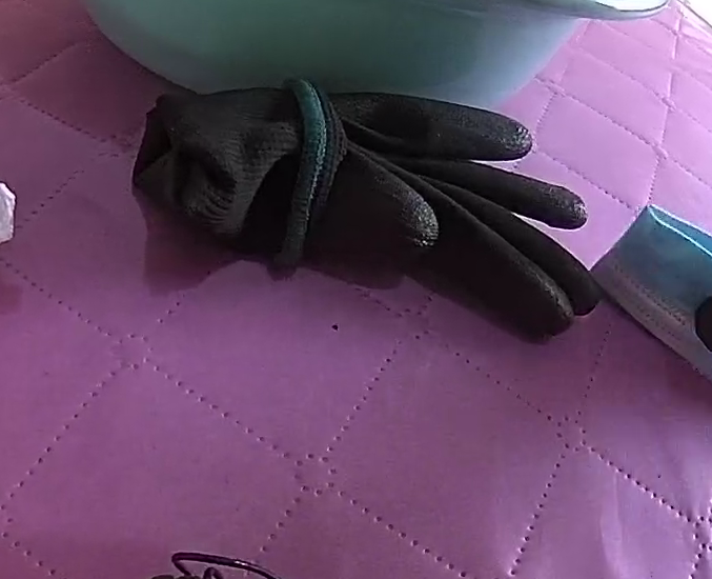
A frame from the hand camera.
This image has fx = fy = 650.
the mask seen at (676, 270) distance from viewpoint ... 8 inches
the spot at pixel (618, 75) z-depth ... 13 inches
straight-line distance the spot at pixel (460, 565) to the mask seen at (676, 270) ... 5 inches
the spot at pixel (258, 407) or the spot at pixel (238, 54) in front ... The spot at pixel (258, 407)
